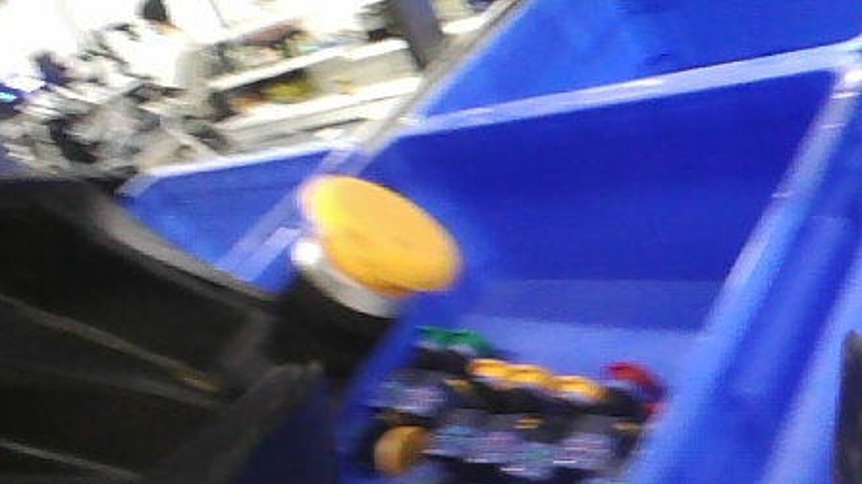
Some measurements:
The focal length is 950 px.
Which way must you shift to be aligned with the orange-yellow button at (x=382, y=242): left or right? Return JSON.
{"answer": "left"}
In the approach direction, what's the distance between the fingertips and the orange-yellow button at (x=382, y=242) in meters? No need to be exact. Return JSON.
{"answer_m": 0.09}
